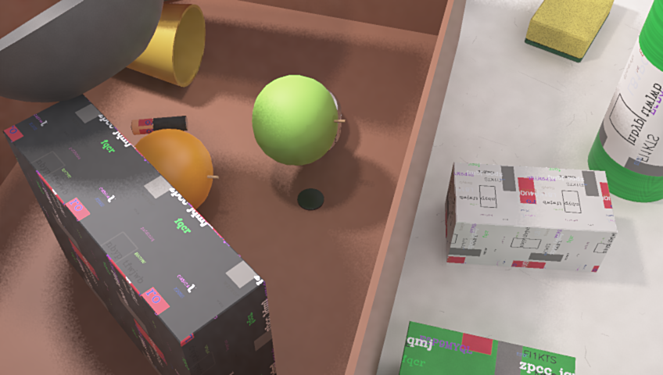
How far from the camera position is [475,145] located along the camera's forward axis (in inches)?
29.75

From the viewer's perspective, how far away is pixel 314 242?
67.6 cm

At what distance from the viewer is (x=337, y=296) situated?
0.640 m

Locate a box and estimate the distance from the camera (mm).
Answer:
[144,246], 471 mm

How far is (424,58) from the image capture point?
0.833m

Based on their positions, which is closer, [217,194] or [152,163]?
[152,163]

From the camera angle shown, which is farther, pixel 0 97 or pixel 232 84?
pixel 232 84

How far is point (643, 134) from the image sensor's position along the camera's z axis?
64.9cm

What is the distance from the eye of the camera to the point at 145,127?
67.8 centimetres

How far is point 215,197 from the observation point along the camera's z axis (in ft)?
2.322

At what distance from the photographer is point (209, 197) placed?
70.8cm

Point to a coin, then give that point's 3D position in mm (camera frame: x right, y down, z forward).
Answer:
(310, 199), at (-20, 12, 704)

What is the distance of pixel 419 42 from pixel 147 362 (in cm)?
47.2

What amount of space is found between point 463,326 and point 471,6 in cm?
43.8

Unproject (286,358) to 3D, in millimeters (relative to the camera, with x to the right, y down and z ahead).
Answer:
(-37, 141, 604)

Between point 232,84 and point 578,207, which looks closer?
point 578,207

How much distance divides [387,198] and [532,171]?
138 mm

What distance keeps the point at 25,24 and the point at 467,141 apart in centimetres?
43.1

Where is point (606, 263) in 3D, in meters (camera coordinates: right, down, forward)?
(0.249, 0.069, 0.667)
